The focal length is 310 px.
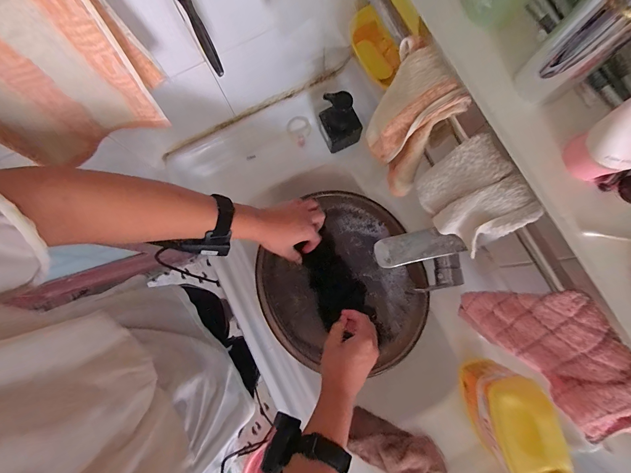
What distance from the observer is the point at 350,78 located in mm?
644

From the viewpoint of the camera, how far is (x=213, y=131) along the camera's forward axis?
24.70 inches

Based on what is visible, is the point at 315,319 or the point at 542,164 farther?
the point at 315,319

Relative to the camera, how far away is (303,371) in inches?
22.62

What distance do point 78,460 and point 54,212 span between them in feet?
0.70

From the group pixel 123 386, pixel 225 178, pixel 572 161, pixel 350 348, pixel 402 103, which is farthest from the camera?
pixel 225 178

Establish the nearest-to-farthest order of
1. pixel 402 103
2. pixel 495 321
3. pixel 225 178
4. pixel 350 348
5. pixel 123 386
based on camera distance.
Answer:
pixel 123 386
pixel 402 103
pixel 495 321
pixel 350 348
pixel 225 178

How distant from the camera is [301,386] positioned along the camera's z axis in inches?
22.26

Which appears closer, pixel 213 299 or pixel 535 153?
pixel 535 153

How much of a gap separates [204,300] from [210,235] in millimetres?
468

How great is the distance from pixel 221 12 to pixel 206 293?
0.64m

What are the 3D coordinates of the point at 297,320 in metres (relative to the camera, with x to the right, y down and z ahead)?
(-0.035, 0.161, 0.603)

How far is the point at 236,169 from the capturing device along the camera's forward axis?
0.66 meters

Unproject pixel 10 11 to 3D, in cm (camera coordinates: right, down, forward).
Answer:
(-23.8, -17.5, 24.5)

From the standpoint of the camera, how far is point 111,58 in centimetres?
30.4

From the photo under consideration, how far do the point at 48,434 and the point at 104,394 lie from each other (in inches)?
2.57

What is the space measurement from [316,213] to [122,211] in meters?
0.31

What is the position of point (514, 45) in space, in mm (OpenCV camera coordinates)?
(158, -152, 250)

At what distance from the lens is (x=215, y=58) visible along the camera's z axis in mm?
389

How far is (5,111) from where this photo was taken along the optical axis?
0.31 meters

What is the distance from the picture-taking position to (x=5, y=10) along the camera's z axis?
0.24 meters

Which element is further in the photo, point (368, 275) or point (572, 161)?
point (368, 275)

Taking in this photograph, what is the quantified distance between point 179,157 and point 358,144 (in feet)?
1.19
